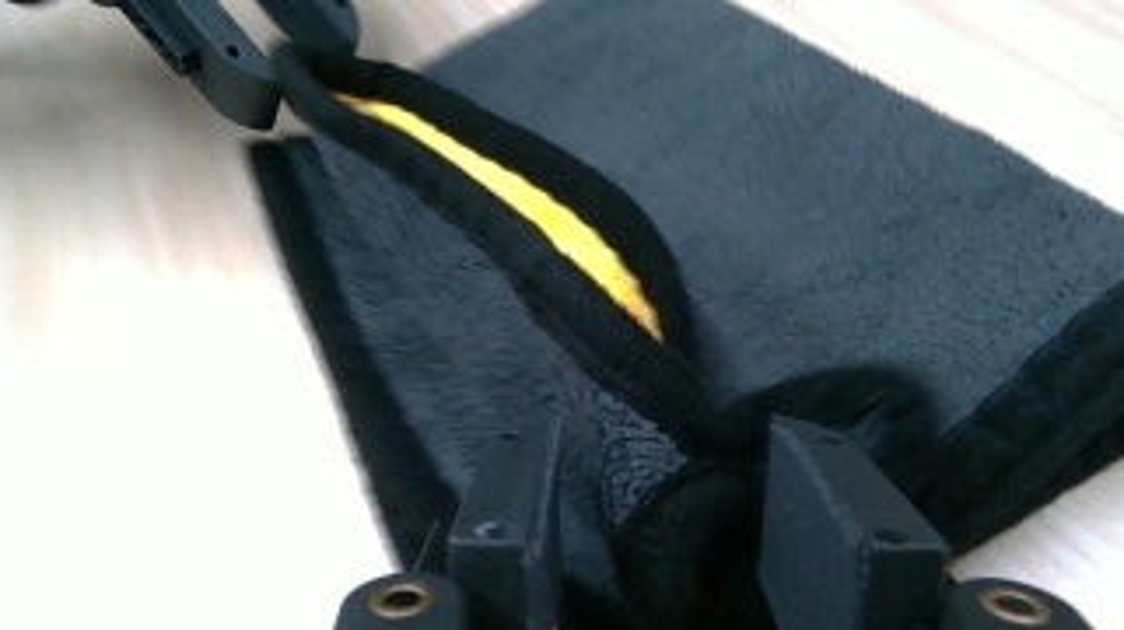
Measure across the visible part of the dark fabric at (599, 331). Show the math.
Actual size ≈ 15.4 cm
Edges: (351, 426), (1034, 165)
Size in pixels = sqrt((1034 - 351)^2 + (426 - 165)^2) = 731 px
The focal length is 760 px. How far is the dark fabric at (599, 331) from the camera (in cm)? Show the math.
Depth = focal length * actual size / size in pixels = 760 * 15.4 / 731 = 16.0 cm
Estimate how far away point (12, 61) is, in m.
0.31
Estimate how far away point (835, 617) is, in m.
0.08
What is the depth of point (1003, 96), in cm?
20.3
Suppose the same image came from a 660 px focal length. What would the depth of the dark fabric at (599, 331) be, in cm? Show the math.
Depth = focal length * actual size / size in pixels = 660 * 15.4 / 731 = 13.9 cm
